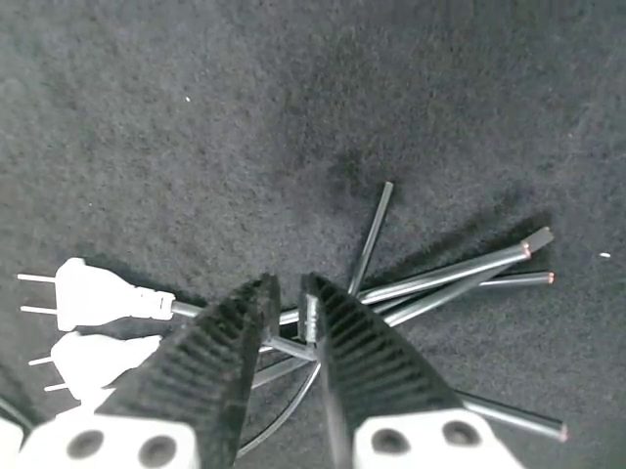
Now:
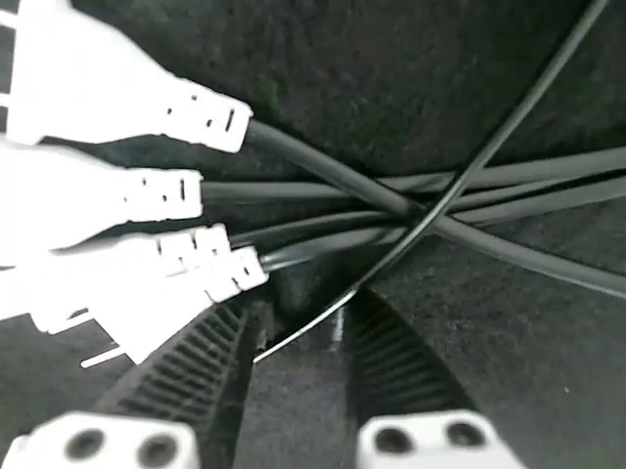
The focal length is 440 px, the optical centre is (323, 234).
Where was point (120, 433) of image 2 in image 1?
on the gripper
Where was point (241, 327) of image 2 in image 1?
on the gripper
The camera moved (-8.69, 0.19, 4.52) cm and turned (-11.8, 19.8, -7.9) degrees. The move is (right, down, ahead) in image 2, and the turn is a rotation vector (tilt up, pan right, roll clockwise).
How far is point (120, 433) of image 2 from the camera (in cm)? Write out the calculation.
Match in image 1: it moves with the camera, so can't triangulate
Estimated depth ~ 7.4 cm
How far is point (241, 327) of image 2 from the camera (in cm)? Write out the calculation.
Match in image 1: it moves with the camera, so can't triangulate
Estimated depth ~ 10.5 cm
